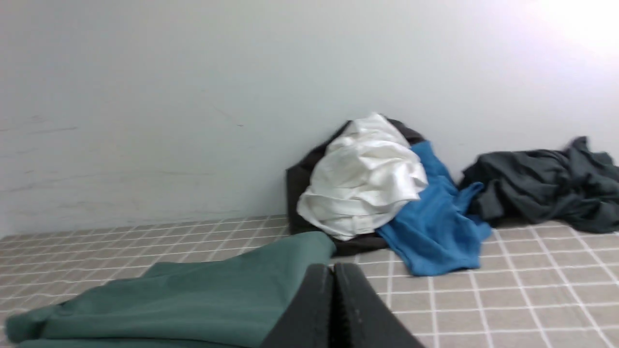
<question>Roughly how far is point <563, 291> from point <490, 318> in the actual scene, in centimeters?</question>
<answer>around 9.6 cm</answer>
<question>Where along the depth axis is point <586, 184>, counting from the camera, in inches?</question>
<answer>around 24.1 in</answer>
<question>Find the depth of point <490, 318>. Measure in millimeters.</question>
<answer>around 458 mm</answer>
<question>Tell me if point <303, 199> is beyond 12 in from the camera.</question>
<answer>yes</answer>
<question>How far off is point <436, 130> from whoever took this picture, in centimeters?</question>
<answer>around 70.9 cm</answer>
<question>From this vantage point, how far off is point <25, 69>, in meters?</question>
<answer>around 0.819 m</answer>
